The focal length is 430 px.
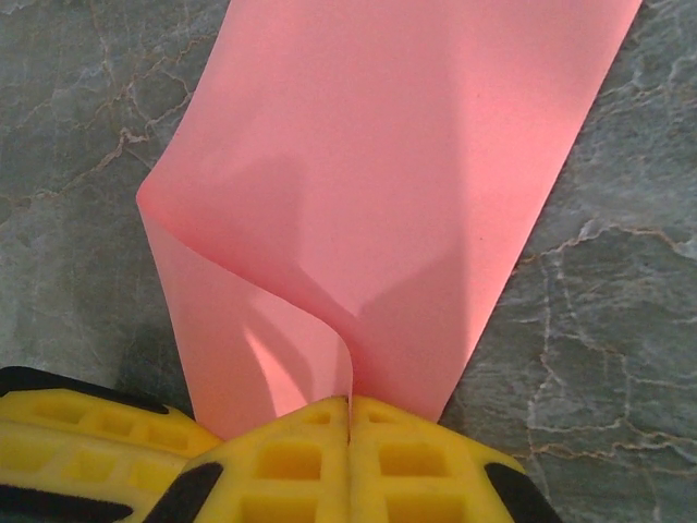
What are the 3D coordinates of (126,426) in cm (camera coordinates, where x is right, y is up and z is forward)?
(-5.3, -4.0, 9.9)

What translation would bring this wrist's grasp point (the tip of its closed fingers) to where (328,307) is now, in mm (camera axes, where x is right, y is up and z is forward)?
(-6, 24, 5)

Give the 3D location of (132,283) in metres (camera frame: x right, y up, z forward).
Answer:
(-0.068, -0.008, 0.131)

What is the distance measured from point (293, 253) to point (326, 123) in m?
0.032

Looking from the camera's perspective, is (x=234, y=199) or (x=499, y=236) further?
(x=234, y=199)

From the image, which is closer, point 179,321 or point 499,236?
point 499,236

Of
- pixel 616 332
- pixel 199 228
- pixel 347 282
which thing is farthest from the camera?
pixel 199 228

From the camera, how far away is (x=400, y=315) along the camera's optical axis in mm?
91

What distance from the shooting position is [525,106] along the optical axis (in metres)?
0.082

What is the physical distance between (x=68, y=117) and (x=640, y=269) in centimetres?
17.9

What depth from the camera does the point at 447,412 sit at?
0.087 meters

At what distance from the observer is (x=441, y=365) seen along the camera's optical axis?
8.8cm

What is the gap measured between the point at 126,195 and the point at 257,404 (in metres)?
0.080

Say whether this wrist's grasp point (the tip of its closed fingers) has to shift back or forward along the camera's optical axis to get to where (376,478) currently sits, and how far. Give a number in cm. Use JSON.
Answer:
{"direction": "back", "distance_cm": 3.3}

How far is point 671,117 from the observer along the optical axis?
0.073 meters

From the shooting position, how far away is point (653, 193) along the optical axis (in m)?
0.073

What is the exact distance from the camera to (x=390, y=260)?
9.3 cm

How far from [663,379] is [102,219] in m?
0.155

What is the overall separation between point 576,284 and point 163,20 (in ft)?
0.457

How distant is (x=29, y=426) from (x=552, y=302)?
104 mm

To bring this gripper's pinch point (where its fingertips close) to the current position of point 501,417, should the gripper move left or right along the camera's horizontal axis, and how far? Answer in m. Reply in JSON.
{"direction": "right", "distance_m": 0.028}

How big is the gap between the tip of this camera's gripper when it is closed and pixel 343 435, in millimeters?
22

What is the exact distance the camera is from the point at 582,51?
79mm

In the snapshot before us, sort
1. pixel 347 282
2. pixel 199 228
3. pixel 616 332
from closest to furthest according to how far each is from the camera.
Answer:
pixel 616 332 < pixel 347 282 < pixel 199 228

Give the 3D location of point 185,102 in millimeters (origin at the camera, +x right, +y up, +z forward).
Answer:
(-50, 46, 125)

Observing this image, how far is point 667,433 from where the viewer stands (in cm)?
7.1
